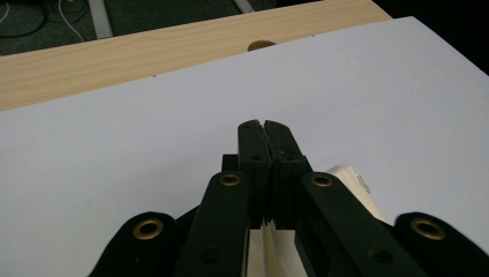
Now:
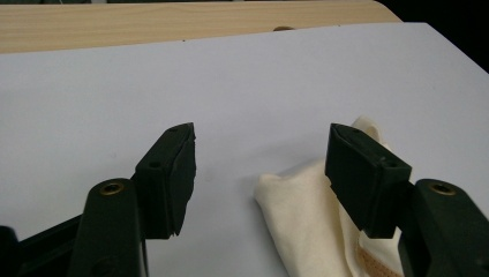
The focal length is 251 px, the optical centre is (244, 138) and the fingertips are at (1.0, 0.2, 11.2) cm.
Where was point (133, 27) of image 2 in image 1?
[110, 63]
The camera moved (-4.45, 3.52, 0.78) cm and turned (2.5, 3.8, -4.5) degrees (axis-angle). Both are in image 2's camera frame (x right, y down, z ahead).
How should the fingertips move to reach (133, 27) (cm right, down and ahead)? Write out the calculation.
Match in image 1: (110, 63)
Lens distortion: small
Without the rotation = (110, 63) rotated by (-2.5, -3.8, 4.5) degrees = (96, 61)
Parallax in x = 96 - 133 = -37 px
Pixels from centre = 96 - 244 = -148 px
Depth = (focal length * move right - pixels from centre * move ahead) / parallax = (251 * (-4.45) - (-148) * 0.78) / (-37) = (-1116.95 - (-115.44)) / (-37) = -1001.51 / (-37) = 27.1 cm
Right of the camera ~ -12.1 cm
Down from the camera ~ -12.1 cm
Offset = (right, down, depth) - fingertips = (-12.1, -12.1, 27.1) - (1.0, 0.2, 11.2) = (-13.1, -12.3, 15.9) cm
Is that point where the fingertips would close? no
